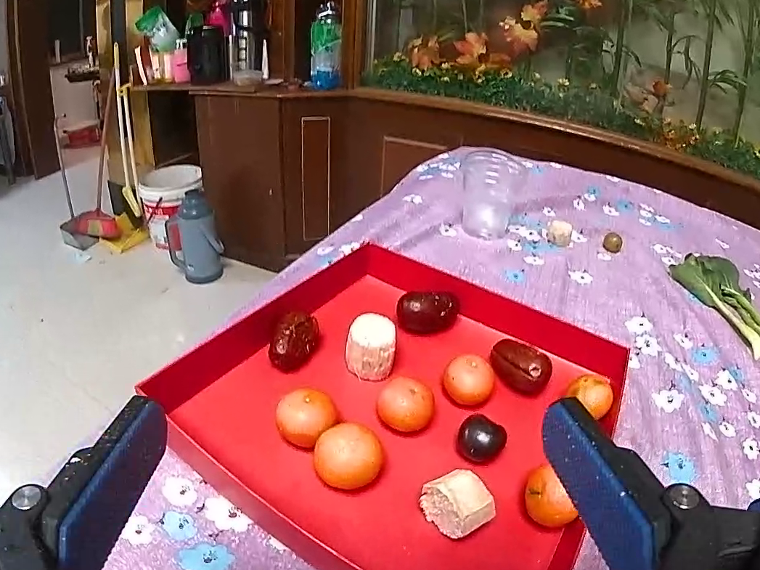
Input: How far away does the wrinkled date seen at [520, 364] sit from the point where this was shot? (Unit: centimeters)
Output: 27.7 centimeters
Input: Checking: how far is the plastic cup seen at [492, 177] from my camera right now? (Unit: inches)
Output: 18.0 inches
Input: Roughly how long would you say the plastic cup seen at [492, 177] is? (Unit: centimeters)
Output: 10.4 centimeters
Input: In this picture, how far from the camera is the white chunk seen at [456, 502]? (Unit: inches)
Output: 7.2 inches
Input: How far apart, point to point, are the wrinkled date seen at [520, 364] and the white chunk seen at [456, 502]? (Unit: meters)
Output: 0.121 meters
